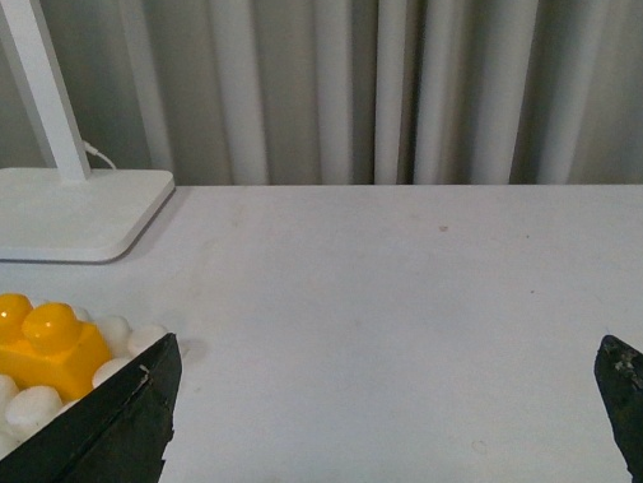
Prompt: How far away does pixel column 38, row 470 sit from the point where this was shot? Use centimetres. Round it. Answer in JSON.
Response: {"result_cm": 7}

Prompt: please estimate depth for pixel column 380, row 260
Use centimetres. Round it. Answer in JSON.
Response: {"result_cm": 43}

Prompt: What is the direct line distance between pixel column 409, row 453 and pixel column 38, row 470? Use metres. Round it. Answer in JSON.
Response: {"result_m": 0.24}

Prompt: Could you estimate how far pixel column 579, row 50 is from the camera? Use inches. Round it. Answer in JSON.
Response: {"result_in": 19}

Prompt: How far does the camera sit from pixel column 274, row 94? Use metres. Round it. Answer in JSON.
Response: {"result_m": 0.56}

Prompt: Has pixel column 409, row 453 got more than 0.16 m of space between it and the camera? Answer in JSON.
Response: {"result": true}

